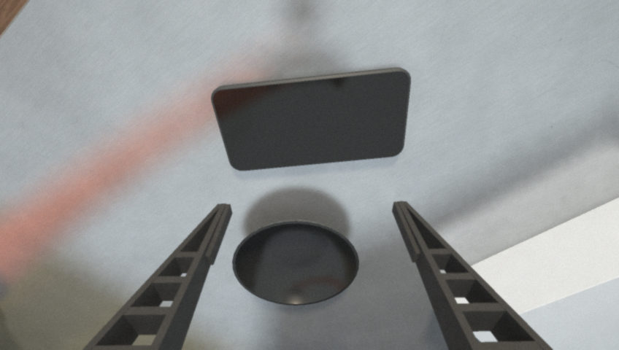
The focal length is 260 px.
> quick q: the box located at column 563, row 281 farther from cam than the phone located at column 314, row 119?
yes
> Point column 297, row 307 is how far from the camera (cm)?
36.3 cm
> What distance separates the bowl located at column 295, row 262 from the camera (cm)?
30.8 cm
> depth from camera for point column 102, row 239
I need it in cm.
28.6 cm
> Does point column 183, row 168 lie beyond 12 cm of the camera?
yes
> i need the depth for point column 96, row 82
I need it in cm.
20.0 cm
